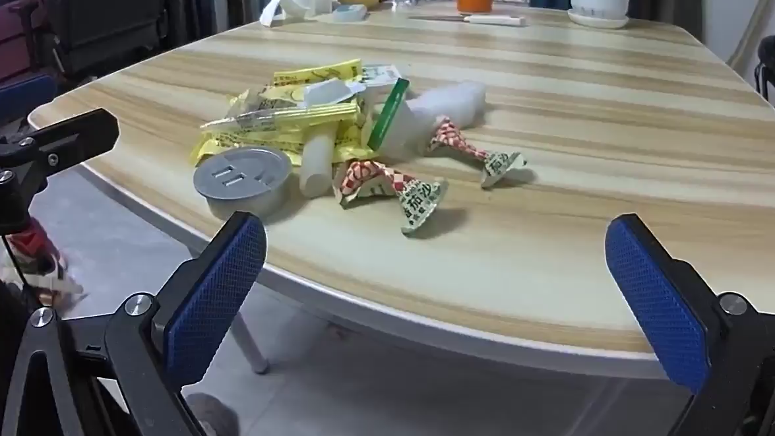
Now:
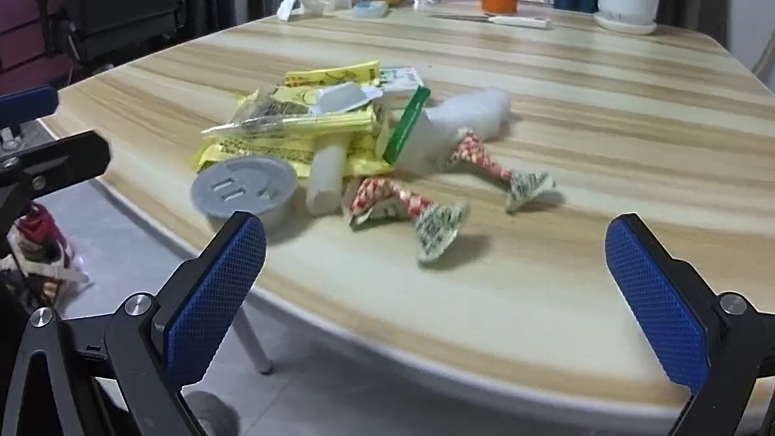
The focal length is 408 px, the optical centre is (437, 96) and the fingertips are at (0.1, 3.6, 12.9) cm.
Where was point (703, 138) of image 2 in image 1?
[676, 121]
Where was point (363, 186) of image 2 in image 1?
[351, 168]
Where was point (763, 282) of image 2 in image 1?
[739, 247]
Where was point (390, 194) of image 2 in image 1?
[376, 173]
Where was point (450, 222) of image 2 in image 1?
[430, 195]
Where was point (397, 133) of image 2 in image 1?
[379, 124]
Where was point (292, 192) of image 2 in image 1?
[286, 177]
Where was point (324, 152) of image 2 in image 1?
[313, 142]
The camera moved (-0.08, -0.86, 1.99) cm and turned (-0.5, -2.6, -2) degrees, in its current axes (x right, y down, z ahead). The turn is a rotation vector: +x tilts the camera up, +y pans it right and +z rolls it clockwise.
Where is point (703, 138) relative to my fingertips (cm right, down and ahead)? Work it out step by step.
Same point in image 1: (676, 121)
Lens distortion: too large to triangulate
Estimated depth ~ 27.7 cm
Right of the camera ~ 21.4 cm
Down from the camera ~ 3.3 cm
Offset = (right, down, depth) - fingertips = (21.4, 3.3, 27.7) - (0.1, 3.6, 12.9) = (21.3, -0.3, 14.8) cm
Between the fingers? no
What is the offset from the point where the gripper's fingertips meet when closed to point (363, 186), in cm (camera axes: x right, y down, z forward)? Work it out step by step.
Same point in image 1: (351, 168)
Lens distortion: small
Corrected for the turn = (351, 168) rotated by (0.5, 2.6, 2) degrees = (368, 161)
Parallax in y = 161 - 186 = -25 px
Pixels from centre = 161 - 96 = 65 px
Depth = (focal length * move down - pixels from centre * move ahead) / parallax = (408 * (-0.86) - 65 * 1.99) / (-25) = (-350.88 - 129.35) / (-25) = -480.23 / (-25) = 19.2 cm
Right of the camera ~ -3.6 cm
Down from the camera ~ 4.4 cm
Offset = (right, down, depth) - fingertips = (-3.6, 4.4, 19.2) - (0.1, 3.6, 12.9) = (-3.7, 0.8, 6.3) cm
Between the fingers? no
